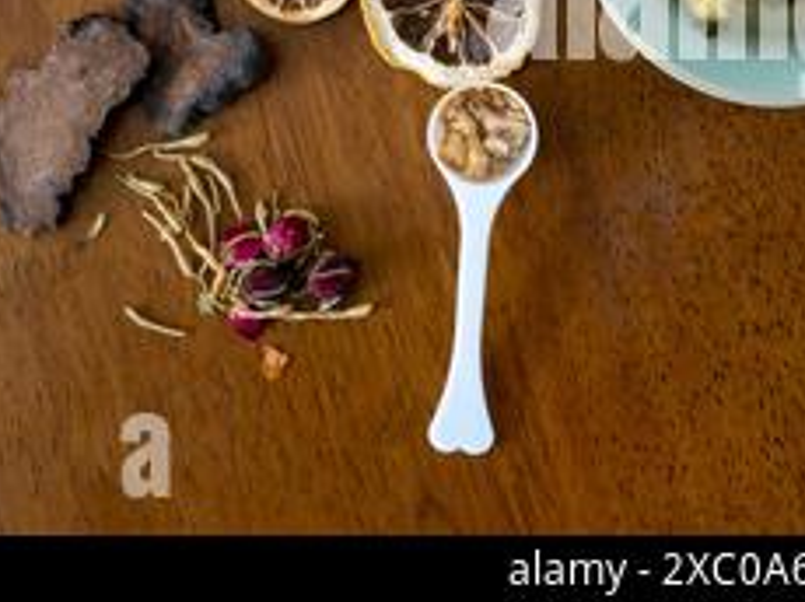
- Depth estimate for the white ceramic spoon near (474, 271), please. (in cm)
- 55.9 cm
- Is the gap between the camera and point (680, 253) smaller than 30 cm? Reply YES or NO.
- NO
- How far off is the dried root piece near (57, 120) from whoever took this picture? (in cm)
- 57.0 cm
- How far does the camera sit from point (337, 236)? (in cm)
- 57.0 cm
